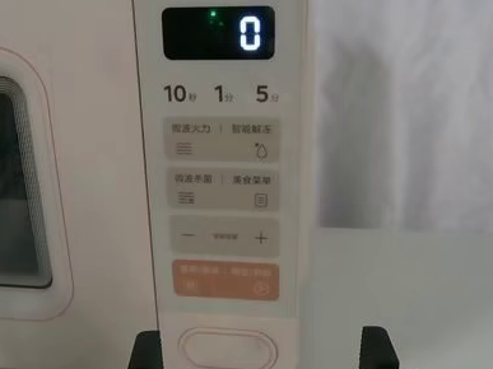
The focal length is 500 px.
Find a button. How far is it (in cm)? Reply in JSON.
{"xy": [228, 348], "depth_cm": 29.4}
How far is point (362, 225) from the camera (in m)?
0.645
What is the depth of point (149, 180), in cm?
26.5
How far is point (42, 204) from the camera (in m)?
0.282
